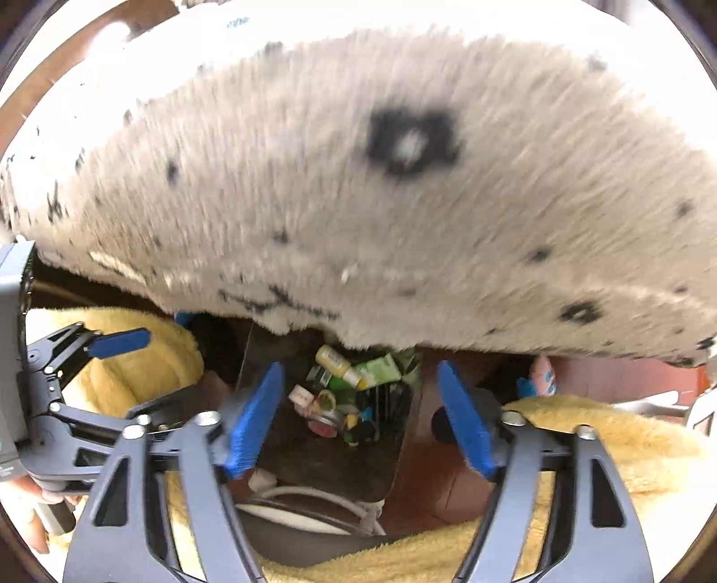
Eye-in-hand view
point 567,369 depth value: 38.7 centimeters
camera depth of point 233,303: 22.1 centimeters
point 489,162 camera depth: 7.7 centimeters
